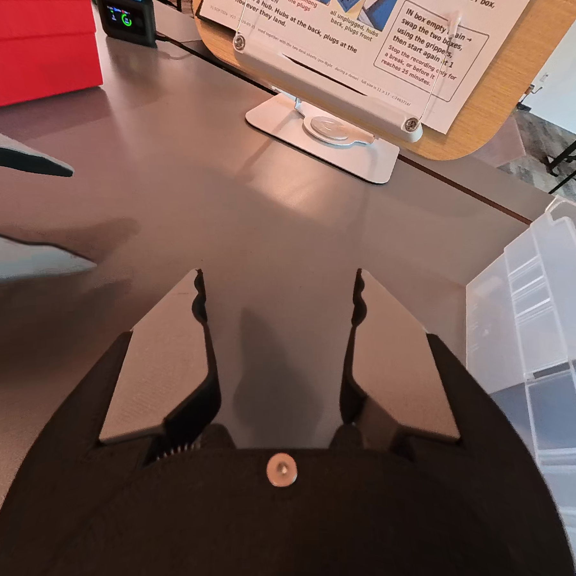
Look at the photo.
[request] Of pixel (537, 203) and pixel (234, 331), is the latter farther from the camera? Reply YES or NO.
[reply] NO
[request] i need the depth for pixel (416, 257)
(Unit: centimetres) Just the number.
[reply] 28.9
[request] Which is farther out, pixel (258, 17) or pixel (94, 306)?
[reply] pixel (258, 17)
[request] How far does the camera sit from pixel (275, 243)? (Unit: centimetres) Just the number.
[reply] 24.5
